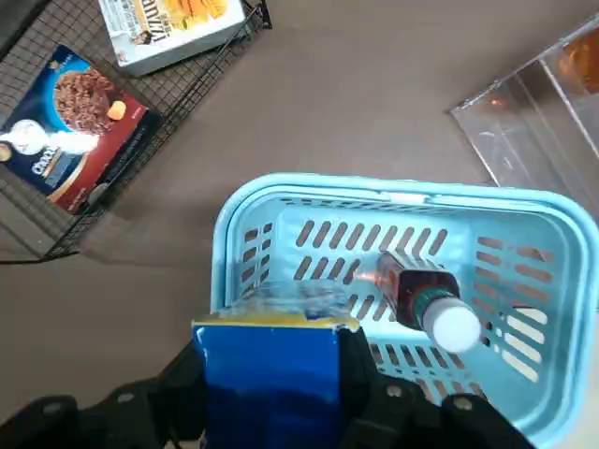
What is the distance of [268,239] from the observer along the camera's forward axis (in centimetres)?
43.6

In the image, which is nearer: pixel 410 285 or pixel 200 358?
pixel 200 358

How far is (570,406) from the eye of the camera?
0.31m

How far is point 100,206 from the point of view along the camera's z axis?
46.5cm

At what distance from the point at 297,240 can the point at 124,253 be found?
9.23 inches

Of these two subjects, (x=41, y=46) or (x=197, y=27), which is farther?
(x=41, y=46)

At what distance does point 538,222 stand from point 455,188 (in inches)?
3.97

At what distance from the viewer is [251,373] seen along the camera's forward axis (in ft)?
0.39

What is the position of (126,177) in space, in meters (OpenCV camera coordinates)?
(-0.230, -0.067, 0.472)

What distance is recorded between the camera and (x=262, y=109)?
1.522ft

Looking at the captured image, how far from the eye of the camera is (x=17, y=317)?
50.1cm

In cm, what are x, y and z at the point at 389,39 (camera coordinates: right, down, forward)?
(10.9, -23.7, 45.0)

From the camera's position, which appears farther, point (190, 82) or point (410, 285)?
point (190, 82)

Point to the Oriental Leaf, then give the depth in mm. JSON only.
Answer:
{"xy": [426, 299], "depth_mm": 311}

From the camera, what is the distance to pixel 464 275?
1.547 feet

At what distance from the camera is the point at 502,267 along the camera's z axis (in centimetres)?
40.1

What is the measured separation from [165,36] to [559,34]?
47.6cm

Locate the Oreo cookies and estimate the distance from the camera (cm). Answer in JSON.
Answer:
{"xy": [270, 384], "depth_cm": 11.9}

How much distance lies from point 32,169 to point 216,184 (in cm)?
21.0
